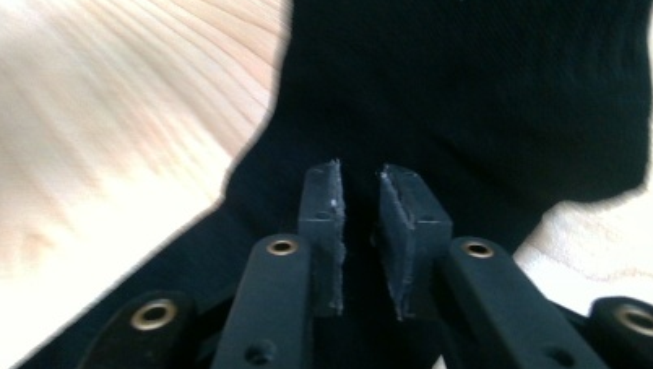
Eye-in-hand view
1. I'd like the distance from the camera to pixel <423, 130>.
~10.2cm.
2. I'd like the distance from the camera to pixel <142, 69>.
~16.4cm.
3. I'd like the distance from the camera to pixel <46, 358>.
~9.2cm.
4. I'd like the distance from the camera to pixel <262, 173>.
~11.4cm.
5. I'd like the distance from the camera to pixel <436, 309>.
~7.8cm.
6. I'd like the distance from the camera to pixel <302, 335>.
~5.0cm.
